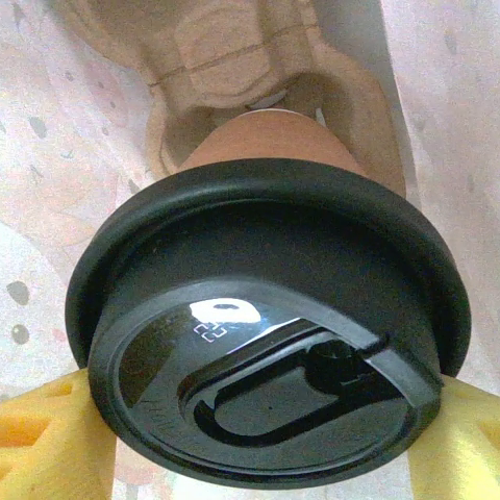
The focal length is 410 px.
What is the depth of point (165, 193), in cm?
7.7
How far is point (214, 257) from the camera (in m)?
0.070
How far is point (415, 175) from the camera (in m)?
0.216
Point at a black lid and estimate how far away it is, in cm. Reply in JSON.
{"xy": [271, 307], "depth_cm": 7.0}
